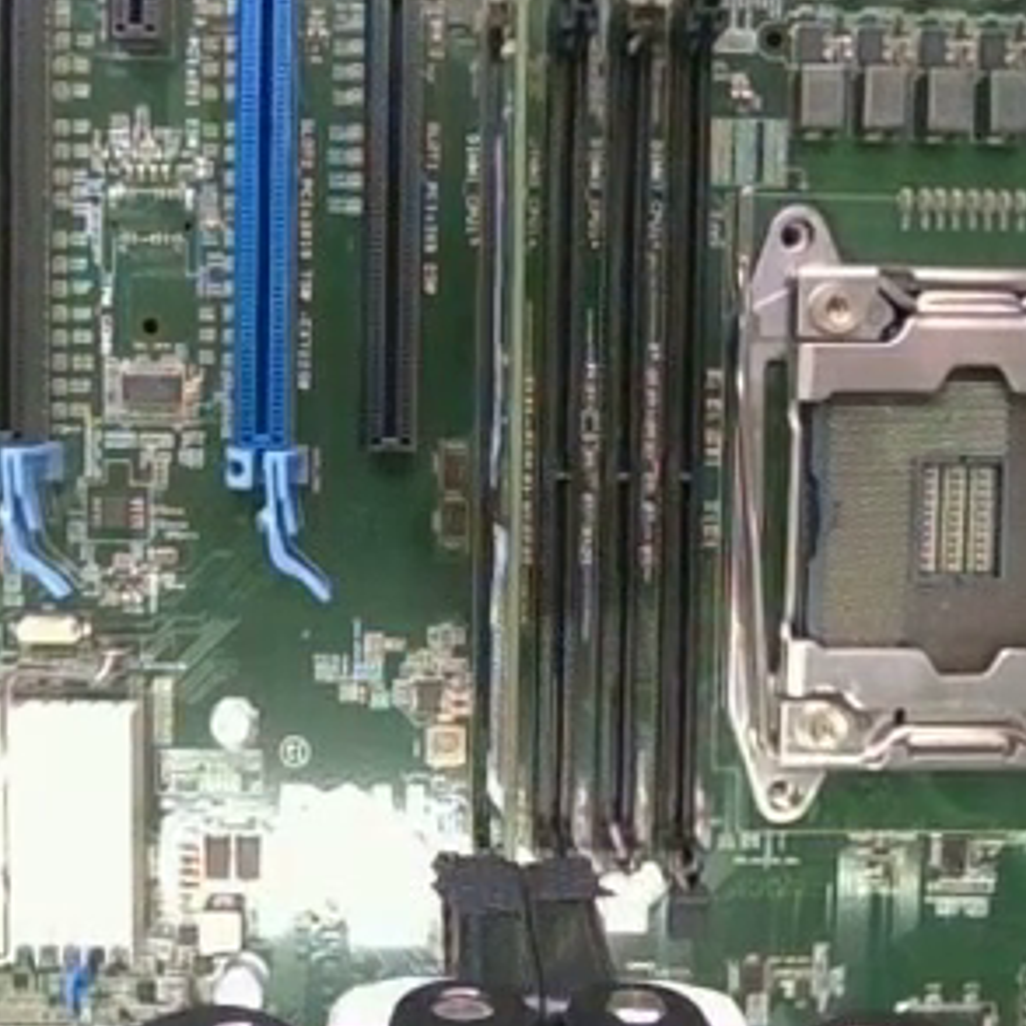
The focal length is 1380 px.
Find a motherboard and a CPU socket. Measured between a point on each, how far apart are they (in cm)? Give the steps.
Motherboard: at (509, 236), depth: about 22.8 cm
CPU socket: at (968, 593), depth: about 23.2 cm
Difference in the image plane: about 9.8 cm
Depth difference = 23.2 - 22.8 = 0.4 cm
Straight-line distance = sqrt(difference in the image plane^2 + depth difference^2) = sqrt(9.8^2 + 0.4^2) = 9.8 cm
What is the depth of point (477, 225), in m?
0.230
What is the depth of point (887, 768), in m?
0.235
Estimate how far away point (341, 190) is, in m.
0.229
